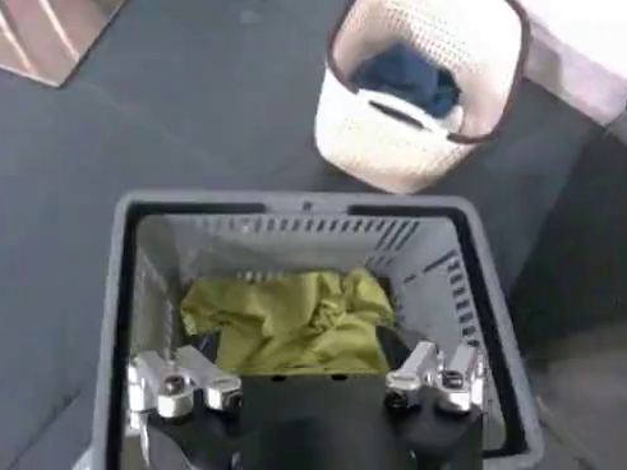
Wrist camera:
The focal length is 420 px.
**Question:** What's the distance between the surface at 570,224 and the surface at 535,59 (centimeters)? Leave out the unit.
**Answer:** 50.5

**Question:** What's the distance between the surface at 572,408 and the surface at 170,97 (centimeters)? Leave out the unit.
**Answer:** 81.1

**Question:** What's the distance between the surface at 0,300 and the surface at 614,216 (centimeters)? Leave out the unit.
**Answer:** 90.5

**Question:** how far away is the surface at 614,216 from the camera in this shot
In centimeters, please. Leave out the unit.
**Answer:** 64.6

**Question:** Camera distance of the surface at 572,408 (centimeters)? Leave out the unit.
**Answer:** 52.5

